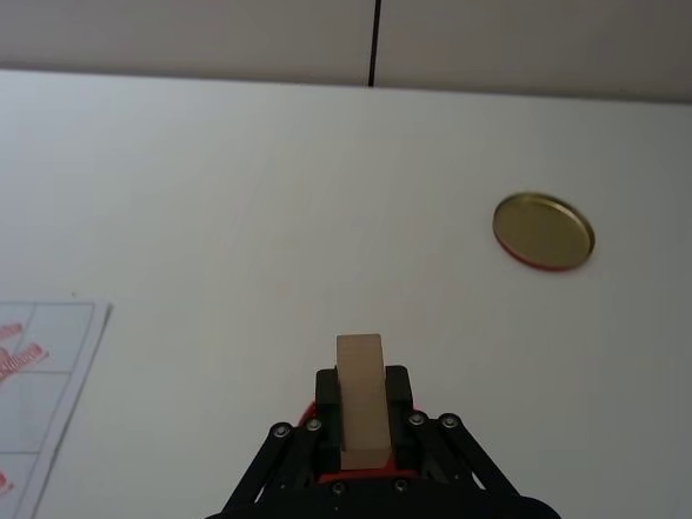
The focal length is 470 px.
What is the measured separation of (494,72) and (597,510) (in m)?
0.309

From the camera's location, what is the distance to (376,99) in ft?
1.178

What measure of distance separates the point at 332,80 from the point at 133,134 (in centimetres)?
15.8

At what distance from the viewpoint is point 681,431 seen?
22.3 centimetres

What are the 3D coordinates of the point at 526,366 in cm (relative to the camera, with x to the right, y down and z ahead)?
(9.5, 5.6, 24.1)

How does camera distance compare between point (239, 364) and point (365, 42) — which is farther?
point (365, 42)

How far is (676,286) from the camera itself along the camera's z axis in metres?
0.274

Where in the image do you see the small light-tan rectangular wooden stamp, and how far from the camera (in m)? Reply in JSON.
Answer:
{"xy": [360, 379], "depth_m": 0.163}

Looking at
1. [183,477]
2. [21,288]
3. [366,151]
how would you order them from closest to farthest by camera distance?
[183,477] → [21,288] → [366,151]

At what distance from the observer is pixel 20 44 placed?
36.2 centimetres

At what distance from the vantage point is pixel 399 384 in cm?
15.9

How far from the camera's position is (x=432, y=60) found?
361mm

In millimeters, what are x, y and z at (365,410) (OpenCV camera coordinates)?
(7, 51, 157)

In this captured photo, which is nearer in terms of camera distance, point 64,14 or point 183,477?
point 183,477

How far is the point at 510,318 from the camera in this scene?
25.7cm

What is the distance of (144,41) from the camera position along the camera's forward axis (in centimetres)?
35.8

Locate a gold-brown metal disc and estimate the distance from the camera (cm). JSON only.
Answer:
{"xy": [541, 230], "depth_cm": 28.8}

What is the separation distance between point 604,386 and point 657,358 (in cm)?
3.8

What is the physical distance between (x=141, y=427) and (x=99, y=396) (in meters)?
0.029
